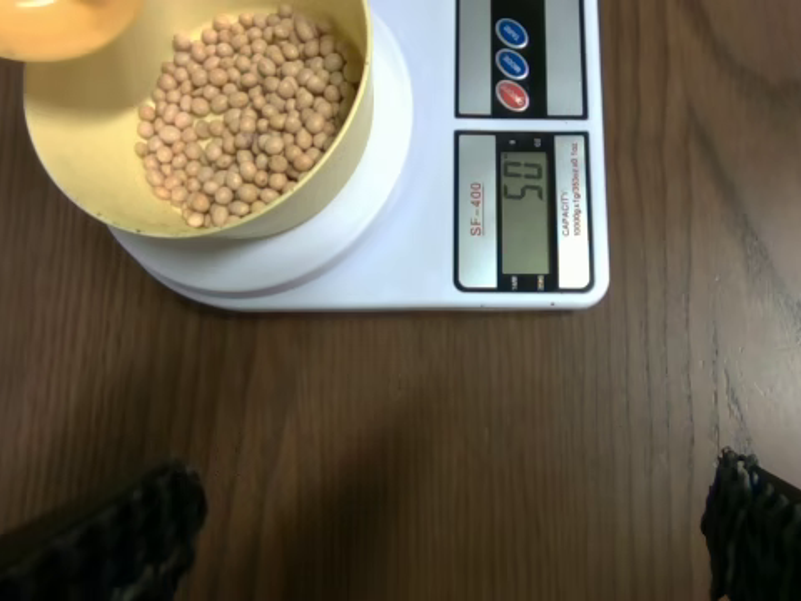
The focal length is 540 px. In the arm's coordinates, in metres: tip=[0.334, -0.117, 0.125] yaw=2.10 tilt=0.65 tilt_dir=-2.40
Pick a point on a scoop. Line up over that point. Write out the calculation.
Scoop: at (22, 30)
Spot straight below the gripper: (502, 441)
Offset right in the picture ≈ -0.120 m
Offset up in the picture ≈ 0.112 m
Picture right, in the arm's axes = (cos(yaw), sin(yaw)) = (cos(2.10), sin(2.10)) = (-0.505, 0.863)
Picture up, in the arm's axes = (-sin(yaw), cos(yaw)) = (-0.863, -0.505)
Move = offset right × picture right + offset up × picture up = -0.120 × (-0.505, 0.863) + 0.112 × (-0.863, -0.505) = (-0.036, -0.160) m
New position = tip + move = (0.334, -0.117) + (-0.036, -0.160) = (0.298, -0.277) m
Distance to move = √((-0.036)² + (-0.160)²) = 0.164 m
Lined up before moving (within 0.02 m)? 0.164 ≥ 0.02, so no
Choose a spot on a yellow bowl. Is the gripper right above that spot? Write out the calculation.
Yellow bowl: at (84, 92)
Spot straight below the gripper: (502, 441)
Offset right in the picture ≈ -0.145 m
Offset up in the picture ≈ 0.123 m
Picture right, in the arm's axes = (cos(yaw), sin(yaw)) = (cos(2.10), sin(2.10)) = (-0.505, 0.863)
Picture up, in the arm's axes = (-sin(yaw), cos(yaw)) = (-0.863, -0.505)
Move = offset right × picture right + offset up × picture up = -0.145 × (-0.505, 0.863) + 0.123 × (-0.863, -0.505) = (-0.033, -0.187) m
New position = tip + move = (0.334, -0.117) + (-0.033, -0.187) = (0.301, -0.304) m
Distance to move = √((-0.033)² + (-0.187)²) = 0.190 m
Lined up (within 0.02 m)? 0.190 ≥ 0.02, so no
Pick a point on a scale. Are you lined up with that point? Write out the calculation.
Scale: at (459, 226)
Spot straight below the gripper: (502, 441)
Offset right in the picture ≈ -0.016 m
Offset up in the picture ≈ 0.084 m
Picture right, in the arm's axes = (cos(yaw), sin(yaw)) = (cos(2.10), sin(2.10)) = (-0.505, 0.863)
Picture up, in the arm's axes = (-sin(yaw), cos(yaw)) = (-0.863, -0.505)
Move = offset right × picture right + offset up × picture up = -0.016 × (-0.505, 0.863) + 0.084 × (-0.863, -0.505) = (-0.064, -0.056) m
New position = tip + move = (0.334, -0.117) + (-0.064, -0.056) = (0.270, -0.173) m
Distance to move = √((-0.064)² + (-0.056)²) = 0.085 m
Lined up (within 0.02 m)? 0.085 ≥ 0.02, so no
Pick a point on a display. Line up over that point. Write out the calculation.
Display: at (526, 191)
Spot straight below the gripper: (502, 441)
Offset right in the picture ≈ 0.011 m
Offset up in the picture ≈ 0.099 m
Picture right, in the arm's axes = (cos(yaw), sin(yaw)) = (cos(2.10), sin(2.10)) = (-0.505, 0.863)
Picture up, in the arm's axes = (-sin(yaw), cos(yaw)) = (-0.863, -0.505)
Move = offset right × picture right + offset up × picture up = 0.011 × (-0.505, 0.863) + 0.099 × (-0.863, -0.505) = (-0.091, -0.041) m
New position = tip + move = (0.334, -0.117) + (-0.091, -0.041) = (0.243, -0.158) m
Distance to move = √((-0.091)² + (-0.041)²) = 0.100 m
Lined up before moving (within 0.02 m)? 0.100 ≥ 0.02, so no
